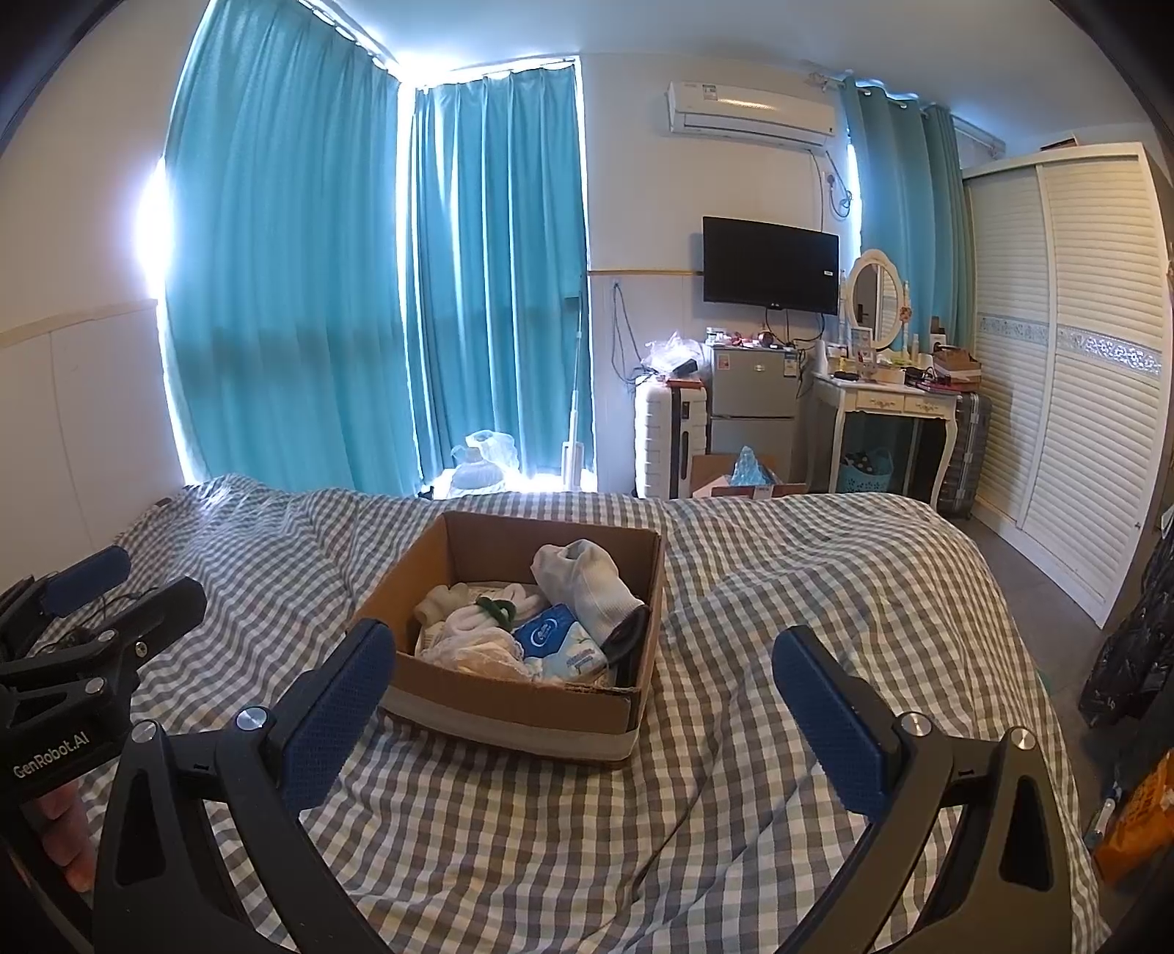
- Which one is deeper in the image, the brown cardboard box or the blue tissue pack?
A. the brown cardboard box
B. the blue tissue pack
- B
- Can you measure the blue tissue pack seen at (x=551, y=637) to the small fridge seen at (x=749, y=412)?
A. 81.1 centimetres
B. 798.8 centimetres
C. 173.8 centimetres
D. 372.6 centimetres
- C
- Which object has the greater depth, the dressing table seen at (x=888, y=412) or the grey checked cover?
A. the dressing table
B. the grey checked cover
- A
- I'm wondering how far the grey checked cover seen at (x=770, y=588) is from the brown cardboard box seen at (x=514, y=709).
A. 238.2 centimetres
B. 27.8 centimetres
C. 56.8 centimetres
D. 116.3 centimetres
- B
- The grey-white sock width?
A. 5.6 centimetres
B. 11.1 centimetres
- A
- Distance of the grey-white sock from the lens?
A. 35.9 centimetres
B. 75.4 centimetres
- A
